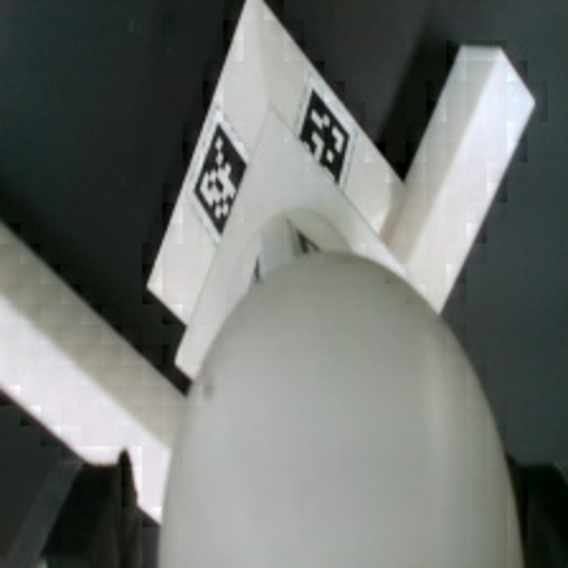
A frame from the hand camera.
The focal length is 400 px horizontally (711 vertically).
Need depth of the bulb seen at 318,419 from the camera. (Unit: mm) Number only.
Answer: 57
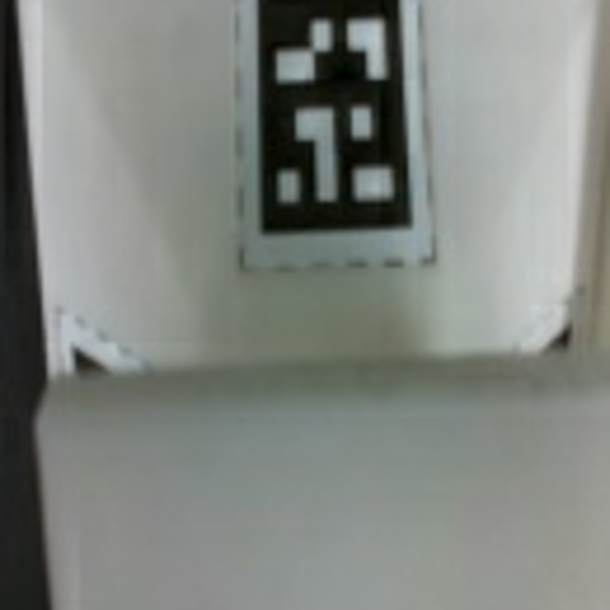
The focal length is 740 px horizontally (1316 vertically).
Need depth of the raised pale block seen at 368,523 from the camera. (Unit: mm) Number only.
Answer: 68
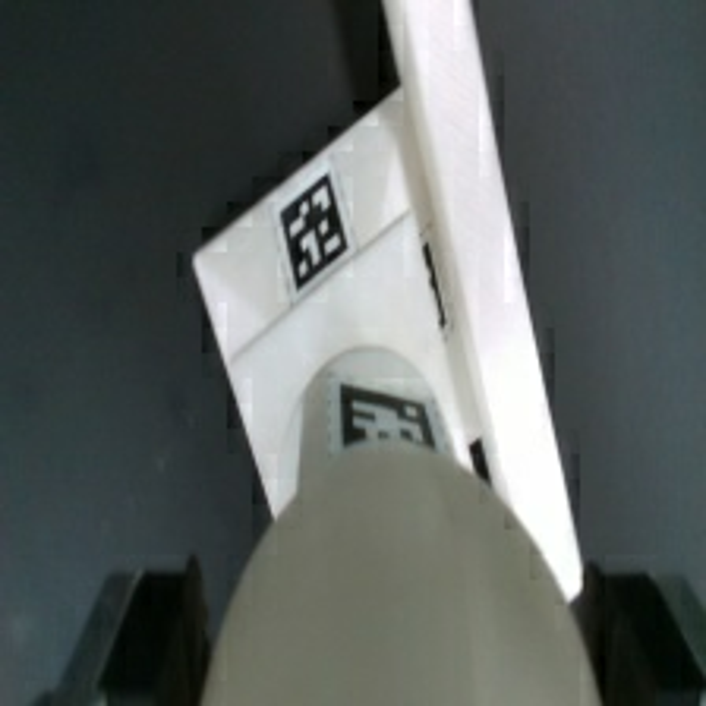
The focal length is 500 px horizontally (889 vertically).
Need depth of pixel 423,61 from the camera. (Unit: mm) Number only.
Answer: 162
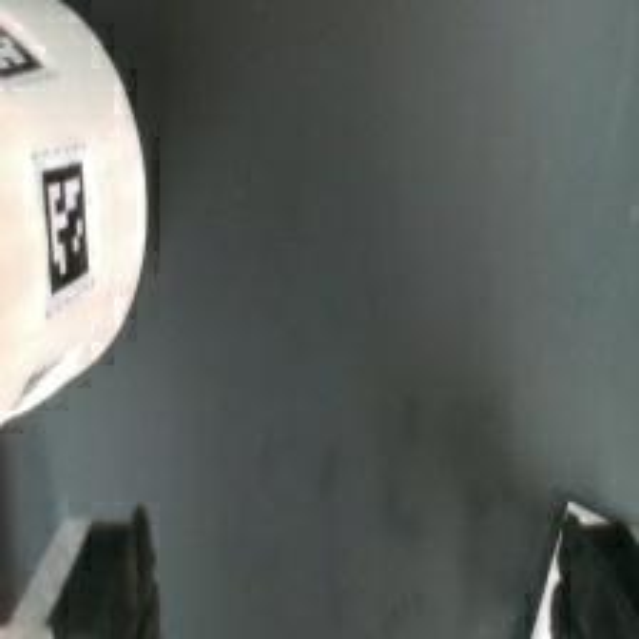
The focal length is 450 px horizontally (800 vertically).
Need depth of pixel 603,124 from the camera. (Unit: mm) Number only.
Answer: 200
